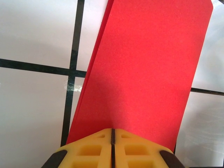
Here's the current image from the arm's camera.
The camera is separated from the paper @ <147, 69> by 4.1 inches.
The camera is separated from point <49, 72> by 3.0 inches.
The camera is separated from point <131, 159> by 2.3 inches.
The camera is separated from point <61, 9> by 3.0 inches.
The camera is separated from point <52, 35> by 3.0 inches.
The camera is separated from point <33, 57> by 2.8 inches.
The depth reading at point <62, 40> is 3.1 inches.
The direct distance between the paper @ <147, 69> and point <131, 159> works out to 2.6 inches.
